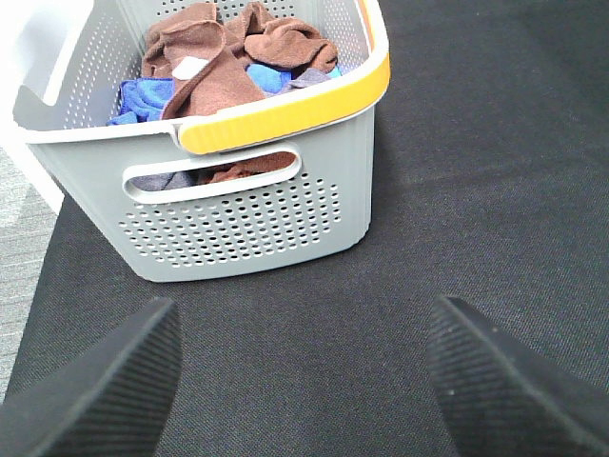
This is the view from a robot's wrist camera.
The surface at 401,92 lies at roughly 570 mm from the camera.
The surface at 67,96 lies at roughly 402 mm from the camera.
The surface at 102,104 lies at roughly 471 mm from the camera.
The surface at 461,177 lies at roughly 471 mm from the camera.
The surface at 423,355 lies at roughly 361 mm from the camera.
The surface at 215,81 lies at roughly 451 mm from the camera.
